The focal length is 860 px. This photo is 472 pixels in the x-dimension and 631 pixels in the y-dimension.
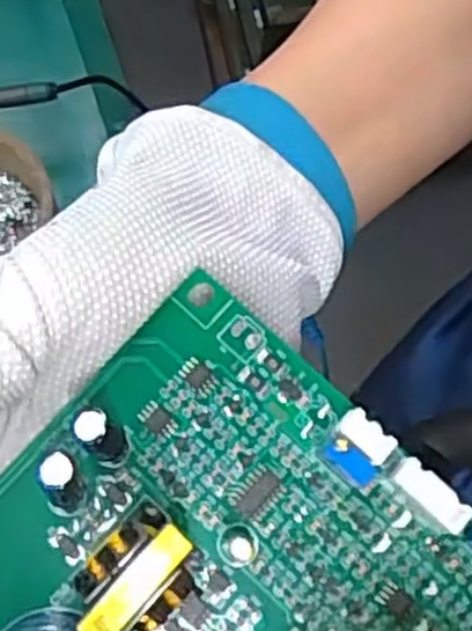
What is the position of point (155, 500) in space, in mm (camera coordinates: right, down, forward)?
(-16, 37, 174)

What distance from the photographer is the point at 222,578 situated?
0.172m

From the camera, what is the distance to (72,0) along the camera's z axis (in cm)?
64.3

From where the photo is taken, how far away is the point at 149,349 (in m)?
0.178

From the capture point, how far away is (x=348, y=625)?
0.173 metres

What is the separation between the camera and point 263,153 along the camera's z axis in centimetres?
22.1

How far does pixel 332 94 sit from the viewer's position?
0.812 feet

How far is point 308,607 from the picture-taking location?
0.173 meters

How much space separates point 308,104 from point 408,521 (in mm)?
121

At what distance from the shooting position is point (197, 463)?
0.176 metres

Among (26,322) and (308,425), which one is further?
(308,425)

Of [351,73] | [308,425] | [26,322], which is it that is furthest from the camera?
[351,73]

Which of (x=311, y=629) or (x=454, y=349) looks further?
(x=454, y=349)

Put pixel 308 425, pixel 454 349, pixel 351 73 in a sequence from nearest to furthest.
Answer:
1. pixel 308 425
2. pixel 351 73
3. pixel 454 349

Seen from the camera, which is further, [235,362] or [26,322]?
[235,362]

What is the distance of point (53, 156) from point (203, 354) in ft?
1.545

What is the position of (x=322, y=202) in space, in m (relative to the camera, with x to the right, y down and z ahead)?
(0.023, -0.030, 0.231)

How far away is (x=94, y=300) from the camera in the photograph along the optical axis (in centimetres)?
16.6

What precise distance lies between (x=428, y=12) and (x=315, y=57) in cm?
4.4

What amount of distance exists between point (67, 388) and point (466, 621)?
0.293ft

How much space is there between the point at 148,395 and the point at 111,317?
19mm

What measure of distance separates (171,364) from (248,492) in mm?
30

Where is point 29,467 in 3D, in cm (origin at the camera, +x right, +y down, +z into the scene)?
(-4.2, 3.1, 17.3)
